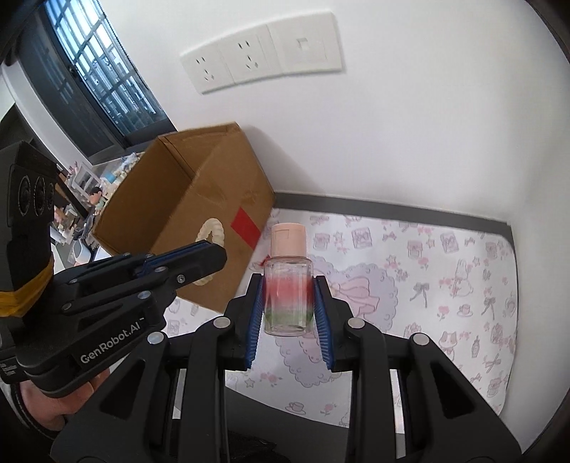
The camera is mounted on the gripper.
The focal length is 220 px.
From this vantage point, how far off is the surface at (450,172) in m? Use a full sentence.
The distance between the lens and the surface at (450,172) is 0.299 m.
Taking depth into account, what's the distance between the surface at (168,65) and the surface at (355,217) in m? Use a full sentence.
The distance of the surface at (168,65) from the surface at (355,217) is about 0.464 m.
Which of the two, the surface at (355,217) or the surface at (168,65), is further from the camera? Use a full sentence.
Checking the surface at (355,217) against the surface at (168,65), the farther from the camera turns out to be the surface at (355,217).
